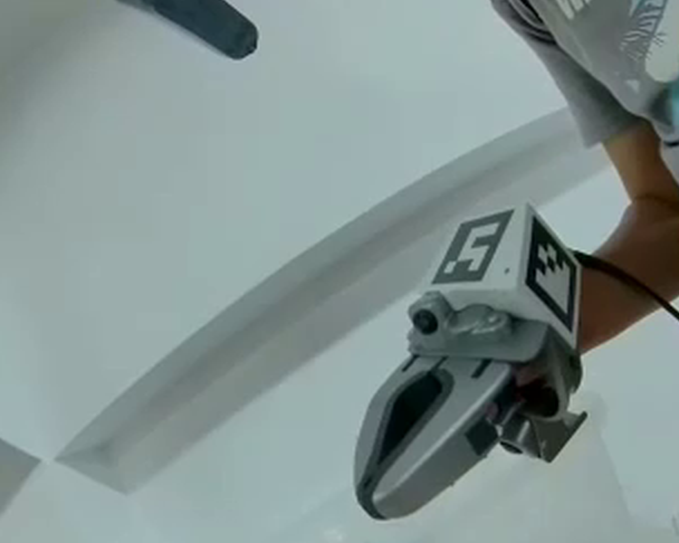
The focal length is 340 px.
sensor-to-spot at [61, 298] distance - 62.8cm
lens-to-spot at [418, 220] distance - 84.5cm
3D dist the spot at [418, 220] to the spot at [320, 443] - 58.4cm
d(the spot at [253, 454], the spot at [291, 519]) - 17.8cm
camera range to the spot at [586, 182] - 88.9cm
